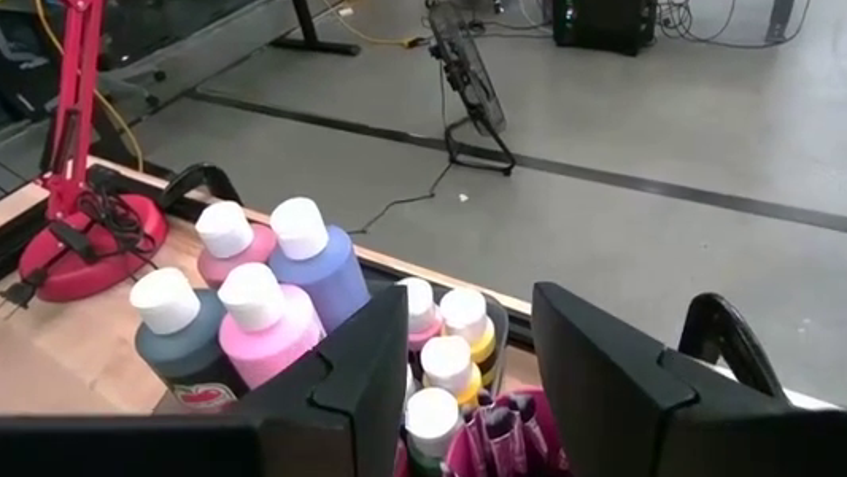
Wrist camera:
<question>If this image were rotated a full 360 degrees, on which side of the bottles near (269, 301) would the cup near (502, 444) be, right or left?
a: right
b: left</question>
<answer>a</answer>
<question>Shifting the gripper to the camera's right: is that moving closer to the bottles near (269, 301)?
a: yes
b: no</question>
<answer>b</answer>
